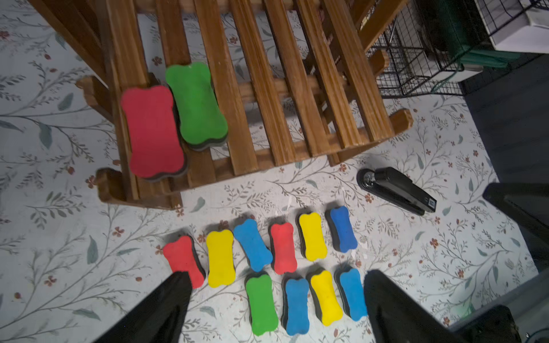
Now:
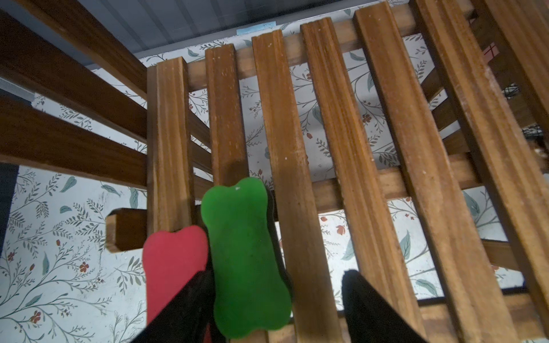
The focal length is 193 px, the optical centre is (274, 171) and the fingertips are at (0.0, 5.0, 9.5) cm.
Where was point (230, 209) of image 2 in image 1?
[185, 78]
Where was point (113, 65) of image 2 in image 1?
out of view
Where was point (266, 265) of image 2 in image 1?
[211, 107]
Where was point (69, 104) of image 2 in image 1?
out of view
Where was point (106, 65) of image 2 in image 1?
out of view
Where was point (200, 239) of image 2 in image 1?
[166, 93]
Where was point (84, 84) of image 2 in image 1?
out of view
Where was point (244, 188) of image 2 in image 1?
[194, 67]
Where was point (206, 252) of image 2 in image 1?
[172, 100]
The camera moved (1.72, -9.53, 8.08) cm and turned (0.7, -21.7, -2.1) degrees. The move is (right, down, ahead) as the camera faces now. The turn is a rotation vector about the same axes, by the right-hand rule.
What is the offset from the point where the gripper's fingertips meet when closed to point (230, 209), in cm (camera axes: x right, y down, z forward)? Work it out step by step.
Match in image 1: (185, 78)
Lens distortion: small, but non-square pixels can throw off triangulation
Depth ≈ 10.6 cm
Right of the camera = (x - centre x) × depth / focal length = (230 - 274) × 10.6 / 193 = -2.4 cm
Down from the camera = (y - centre y) × depth / focal length = (209 - 171) × 10.6 / 193 = 2.1 cm
Offset = (right, down, depth) - fingertips = (-2.4, 2.1, 10.6) - (0.0, 5.0, 9.5) = (-2.4, -2.9, 1.1) cm
Between the fingers? no
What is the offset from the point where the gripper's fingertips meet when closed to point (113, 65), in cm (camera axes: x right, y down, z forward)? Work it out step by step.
Match in image 1: out of view, so can't triangulate
Depth ≈ 12.7 cm
Right of the camera ≈ -10.6 cm
Down from the camera ≈ -6.6 cm
Offset = (right, down, depth) - fingertips = (-10.6, -6.6, 12.7) - (0.0, 5.0, 9.5) = (-10.6, -11.6, 3.2) cm
Between the fingers? no
